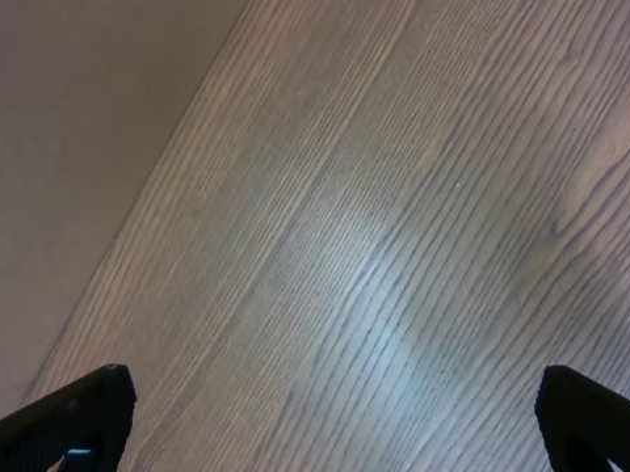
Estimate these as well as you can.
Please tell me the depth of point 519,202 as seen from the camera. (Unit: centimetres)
35.5 cm, roughly.
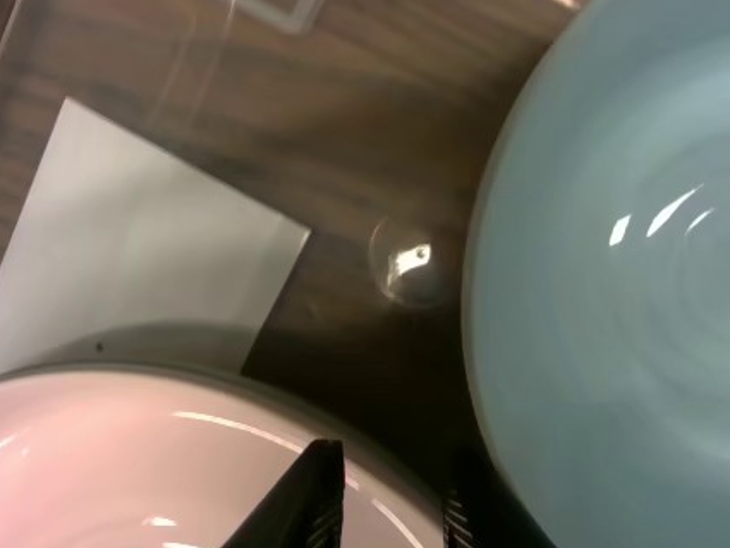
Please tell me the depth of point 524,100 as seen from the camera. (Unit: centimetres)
12.2 cm, roughly.
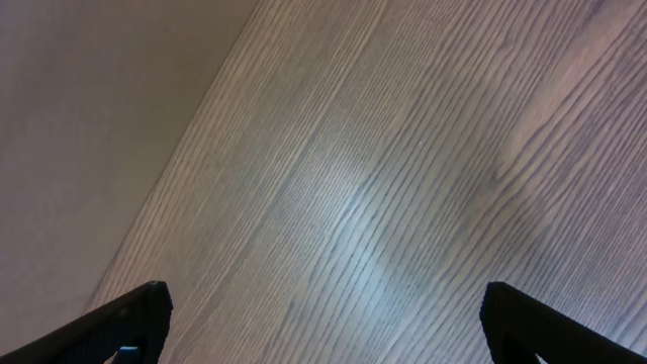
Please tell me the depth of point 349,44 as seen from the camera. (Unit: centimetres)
40.8 cm, roughly.
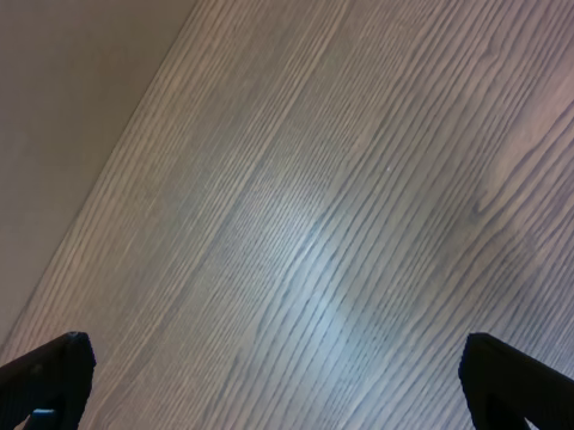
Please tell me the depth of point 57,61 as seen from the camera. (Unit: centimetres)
33.5 cm, roughly.
